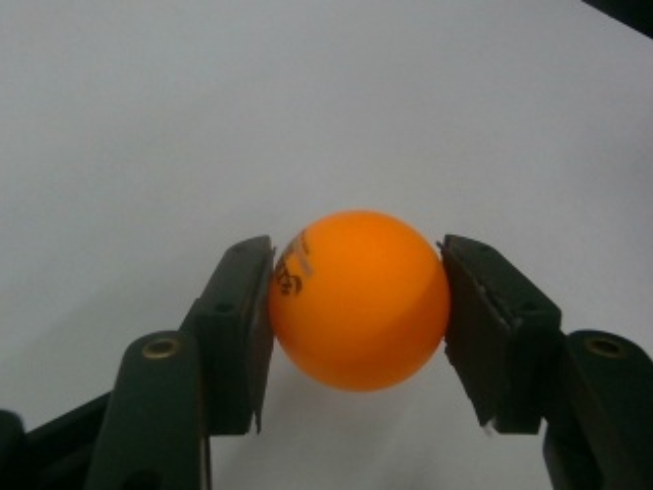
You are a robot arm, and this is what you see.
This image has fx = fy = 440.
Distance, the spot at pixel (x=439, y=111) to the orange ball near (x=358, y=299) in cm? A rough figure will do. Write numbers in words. nineteen centimetres
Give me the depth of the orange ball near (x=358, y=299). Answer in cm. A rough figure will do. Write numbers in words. seven centimetres
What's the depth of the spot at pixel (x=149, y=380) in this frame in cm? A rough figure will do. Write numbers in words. six centimetres
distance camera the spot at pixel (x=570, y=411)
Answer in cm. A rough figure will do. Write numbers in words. seven centimetres
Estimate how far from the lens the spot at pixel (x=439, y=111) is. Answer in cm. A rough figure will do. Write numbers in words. twenty-three centimetres
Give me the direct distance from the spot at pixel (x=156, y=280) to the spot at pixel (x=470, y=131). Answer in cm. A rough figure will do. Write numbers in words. seventeen centimetres
